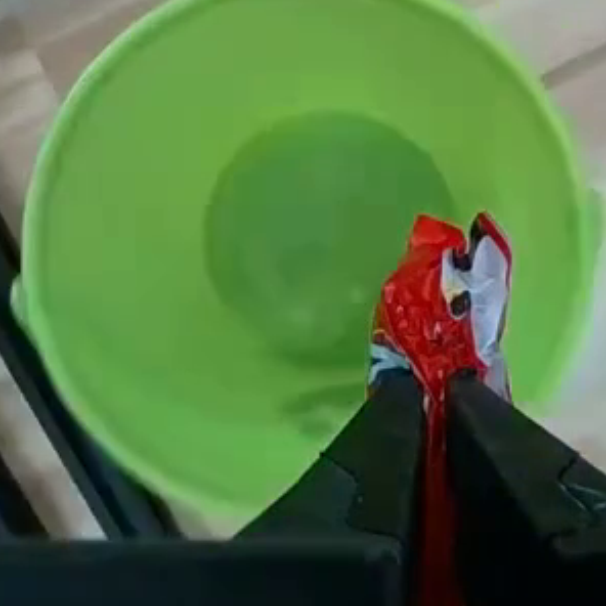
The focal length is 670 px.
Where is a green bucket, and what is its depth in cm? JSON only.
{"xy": [119, 154], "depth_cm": 19.2}
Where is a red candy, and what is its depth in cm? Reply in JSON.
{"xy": [439, 310], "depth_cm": 11.5}
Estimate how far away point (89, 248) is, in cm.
19.0
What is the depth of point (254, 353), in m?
0.272
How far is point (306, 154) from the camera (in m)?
0.276
